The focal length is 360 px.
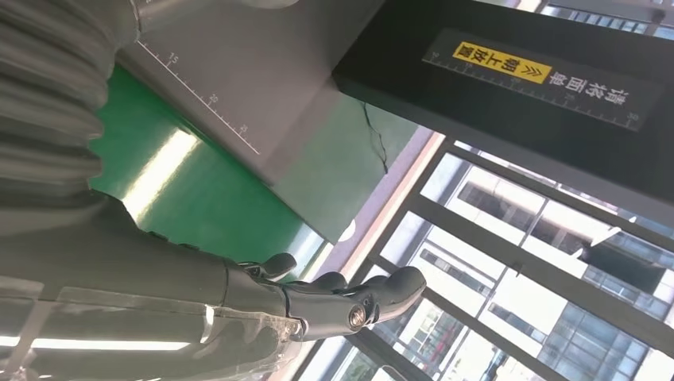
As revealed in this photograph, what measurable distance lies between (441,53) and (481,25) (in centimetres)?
4.7

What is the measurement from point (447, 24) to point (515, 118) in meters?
0.135

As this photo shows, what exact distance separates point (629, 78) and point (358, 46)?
0.852 feet

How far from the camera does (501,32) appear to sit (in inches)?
13.80

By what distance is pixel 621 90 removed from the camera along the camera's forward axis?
292 mm

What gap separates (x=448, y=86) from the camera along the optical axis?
0.354m

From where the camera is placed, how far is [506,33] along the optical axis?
34.8 cm

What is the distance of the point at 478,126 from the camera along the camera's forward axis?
12.98 inches

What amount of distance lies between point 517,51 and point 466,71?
4.8 centimetres

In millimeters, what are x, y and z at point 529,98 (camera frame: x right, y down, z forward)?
(174, -83, 319)

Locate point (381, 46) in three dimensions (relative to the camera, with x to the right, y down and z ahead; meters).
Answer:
(0.050, -0.161, 0.400)

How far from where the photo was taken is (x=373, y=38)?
40.7cm

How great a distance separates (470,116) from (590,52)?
115 mm

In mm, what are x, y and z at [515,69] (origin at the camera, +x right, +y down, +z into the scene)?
(168, -113, 333)

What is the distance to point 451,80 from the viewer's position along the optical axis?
1.163 feet

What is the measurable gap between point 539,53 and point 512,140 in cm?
9.2

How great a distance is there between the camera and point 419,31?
388 mm

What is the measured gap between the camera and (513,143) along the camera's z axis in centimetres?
31.2
